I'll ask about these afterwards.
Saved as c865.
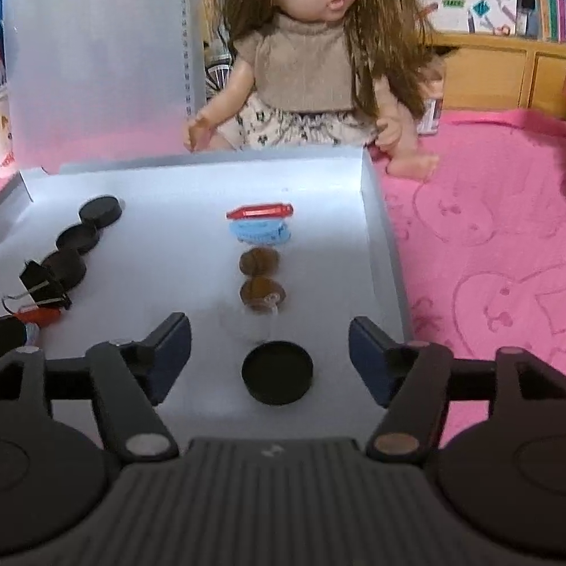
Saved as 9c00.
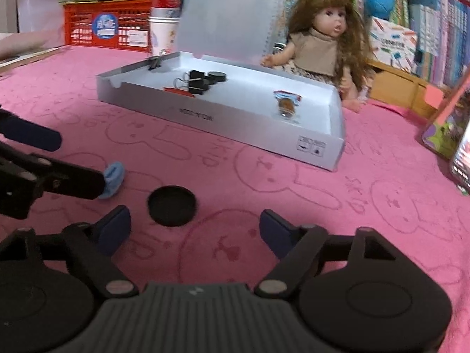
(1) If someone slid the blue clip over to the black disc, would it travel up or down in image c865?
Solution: down
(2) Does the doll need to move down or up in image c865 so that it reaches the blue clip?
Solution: down
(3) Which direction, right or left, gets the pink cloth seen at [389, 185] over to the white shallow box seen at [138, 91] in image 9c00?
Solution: left
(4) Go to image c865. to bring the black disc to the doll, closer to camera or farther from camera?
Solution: farther
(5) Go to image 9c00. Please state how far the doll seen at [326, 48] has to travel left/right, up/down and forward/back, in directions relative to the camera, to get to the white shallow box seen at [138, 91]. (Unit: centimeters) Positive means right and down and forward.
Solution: -30.7, 12.1, -13.4
